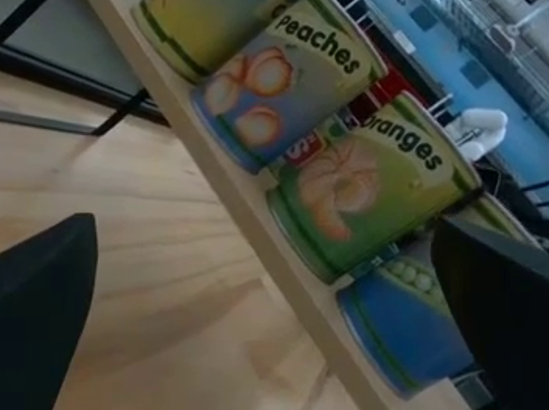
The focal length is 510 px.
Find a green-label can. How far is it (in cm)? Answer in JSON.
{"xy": [391, 174], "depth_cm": 25.8}
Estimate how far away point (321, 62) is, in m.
0.270
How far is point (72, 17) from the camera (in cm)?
316.0
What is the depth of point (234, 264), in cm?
59.0
